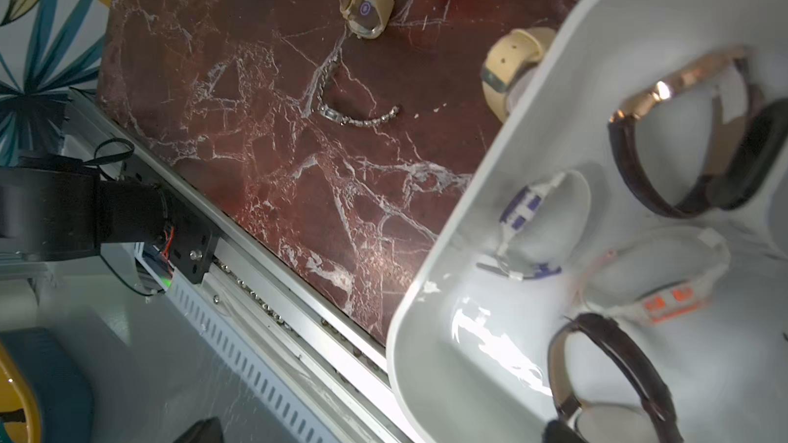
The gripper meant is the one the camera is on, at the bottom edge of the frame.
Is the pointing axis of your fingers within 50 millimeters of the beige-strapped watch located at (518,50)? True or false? false
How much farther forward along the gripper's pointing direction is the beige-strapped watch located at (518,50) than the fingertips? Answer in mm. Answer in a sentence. The forward distance from the fingertips along the tool axis to the beige-strapped watch located at (518,50) is 101 millimeters.
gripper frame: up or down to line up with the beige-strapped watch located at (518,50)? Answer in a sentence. In the gripper's own frame, pointing straight at the beige-strapped watch located at (518,50) requires the gripper to move up.
